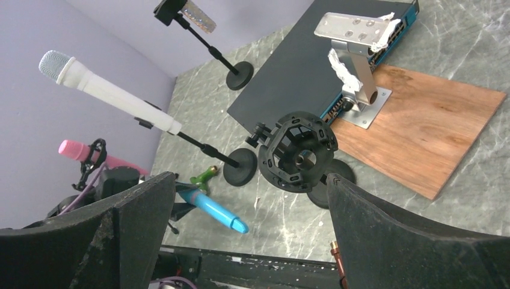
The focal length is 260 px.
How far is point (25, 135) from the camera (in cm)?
72.9
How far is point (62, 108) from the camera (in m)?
0.81
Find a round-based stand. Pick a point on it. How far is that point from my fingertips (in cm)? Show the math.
Where the fingertips would meet: at (249, 176), depth ≈ 14.9 cm
Round-based stand: at (238, 80), depth ≈ 87.2 cm
Ahead = object depth − fingertip depth = 87.2 − 14.9 = 72.3 cm
Right of the fingertips ≈ -6.5 cm
Down from the fingertips ≈ -22.7 cm
Total distance = √(ahead² + right² + down²) = √(72.3² + (-6.5)² + (-22.7)²) = 76.1 cm
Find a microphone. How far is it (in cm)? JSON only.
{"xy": [61, 67], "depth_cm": 39.4}
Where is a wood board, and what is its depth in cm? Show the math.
Position in the image: (415, 142)
Edge pixels: (377, 170), (441, 78)
Size in pixels = √((441 − 377)² + (170 − 78)²) = 112 px
Physical size ≈ 22.1 cm
Distance from the camera = focal length × physical size / size in pixels = 260 × 22.1 / 112 = 51.3 cm
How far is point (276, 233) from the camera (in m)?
0.60
